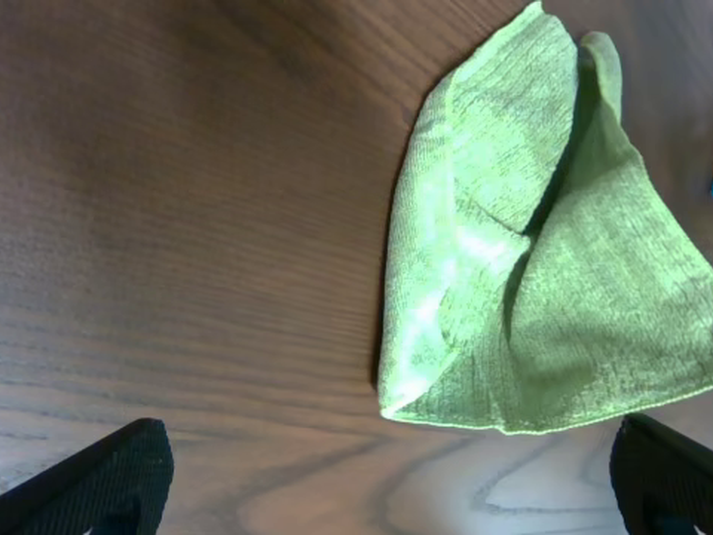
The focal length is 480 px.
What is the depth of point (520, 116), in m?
0.328
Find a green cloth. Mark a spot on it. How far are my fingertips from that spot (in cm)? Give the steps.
Where the fingertips would meet: pixel (378, 440), depth ≈ 9.5 cm
Green cloth: pixel (562, 302), depth ≈ 30.9 cm
Forward = object depth - fingertip depth = 30.9 - 9.5 = 21.4 cm
Right of the fingertips ≈ 11.6 cm
Down from the fingertips ≈ -1.2 cm
Total distance = √(forward² + right² + down²) = √(21.4² + 11.6² + (-1.2)²) = 24.4 cm
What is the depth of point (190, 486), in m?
0.223
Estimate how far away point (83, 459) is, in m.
0.074
